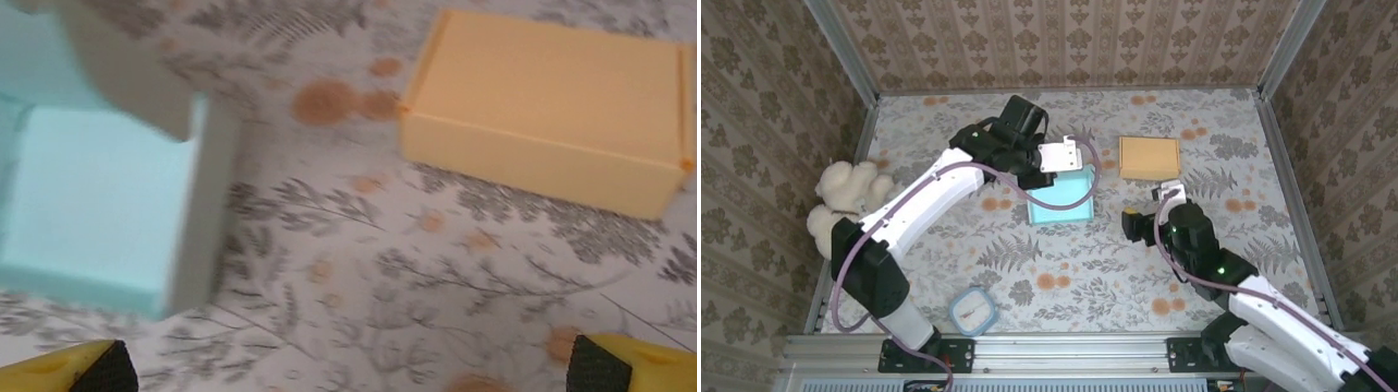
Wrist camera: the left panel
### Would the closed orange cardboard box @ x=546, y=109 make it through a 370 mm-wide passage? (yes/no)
yes

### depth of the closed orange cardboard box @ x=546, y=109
272 mm

